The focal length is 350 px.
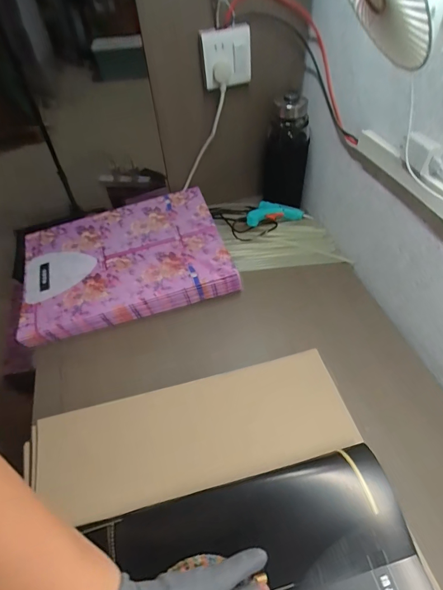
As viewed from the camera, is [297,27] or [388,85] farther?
[297,27]

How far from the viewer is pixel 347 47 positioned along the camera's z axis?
57.1 cm

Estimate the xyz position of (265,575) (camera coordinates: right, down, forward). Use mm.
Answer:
(44, 276, 349)

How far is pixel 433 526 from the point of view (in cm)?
51.2

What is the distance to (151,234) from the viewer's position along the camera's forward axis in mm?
732

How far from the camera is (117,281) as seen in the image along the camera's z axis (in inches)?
26.18

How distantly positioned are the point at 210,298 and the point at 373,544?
16.72 inches

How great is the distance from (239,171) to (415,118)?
17.42 inches

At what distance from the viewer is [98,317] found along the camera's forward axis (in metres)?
0.616

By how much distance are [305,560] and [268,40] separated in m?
0.769

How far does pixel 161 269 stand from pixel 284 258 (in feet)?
0.841

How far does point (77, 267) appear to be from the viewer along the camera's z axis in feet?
2.299

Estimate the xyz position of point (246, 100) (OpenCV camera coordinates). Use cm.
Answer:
(4.9, -37.6, 68.4)

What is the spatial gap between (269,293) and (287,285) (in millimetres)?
40

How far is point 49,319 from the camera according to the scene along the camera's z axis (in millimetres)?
619

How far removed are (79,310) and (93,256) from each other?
14.7cm

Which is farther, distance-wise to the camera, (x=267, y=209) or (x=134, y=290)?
(x=267, y=209)

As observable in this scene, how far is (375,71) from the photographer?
1.698 ft

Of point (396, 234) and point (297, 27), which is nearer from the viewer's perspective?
point (396, 234)

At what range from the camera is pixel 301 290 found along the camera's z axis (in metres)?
0.695

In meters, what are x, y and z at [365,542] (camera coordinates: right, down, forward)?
(0.144, 0.248, 0.354)

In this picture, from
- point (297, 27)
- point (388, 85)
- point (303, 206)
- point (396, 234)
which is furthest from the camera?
point (303, 206)

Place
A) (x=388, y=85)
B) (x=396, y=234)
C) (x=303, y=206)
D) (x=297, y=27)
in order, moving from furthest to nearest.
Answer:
(x=303, y=206)
(x=297, y=27)
(x=396, y=234)
(x=388, y=85)
